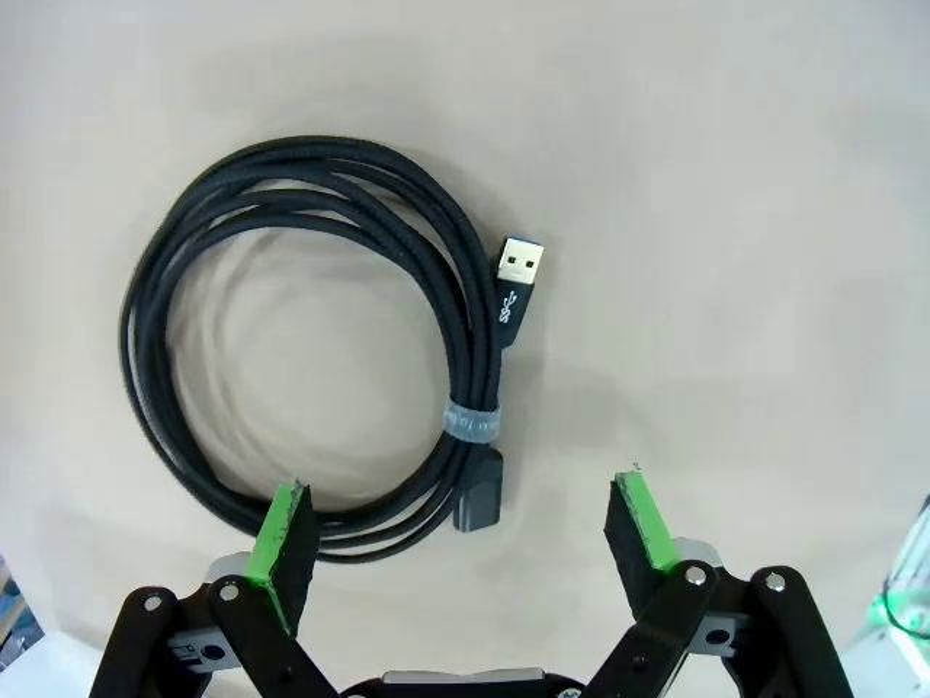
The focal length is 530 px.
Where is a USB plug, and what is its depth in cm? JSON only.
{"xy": [518, 262], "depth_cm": 15.8}
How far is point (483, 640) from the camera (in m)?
0.224
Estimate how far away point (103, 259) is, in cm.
18.3
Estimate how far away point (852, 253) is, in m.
0.145
